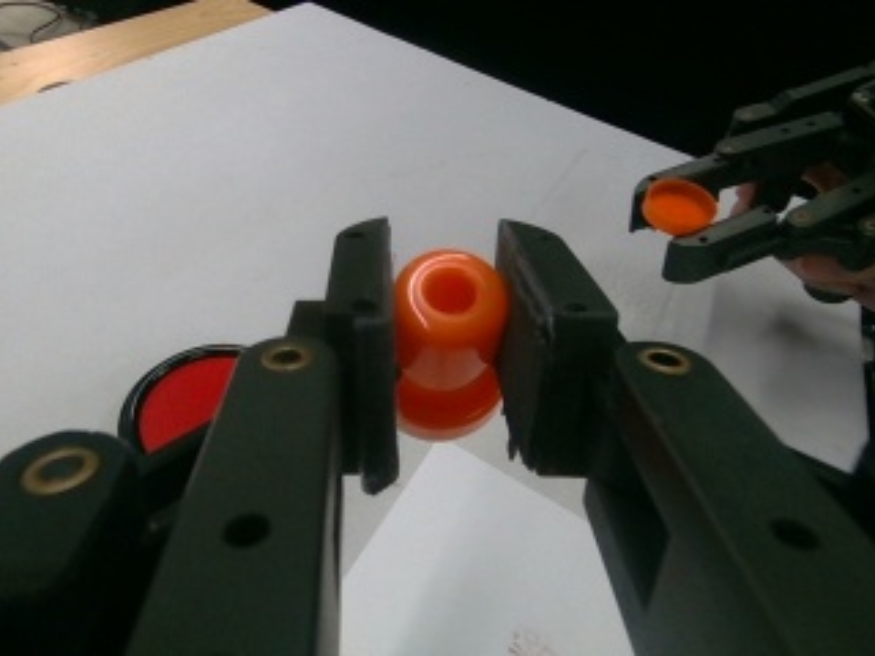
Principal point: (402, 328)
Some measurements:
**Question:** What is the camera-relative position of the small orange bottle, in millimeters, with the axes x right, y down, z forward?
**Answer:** (7, 2, 89)

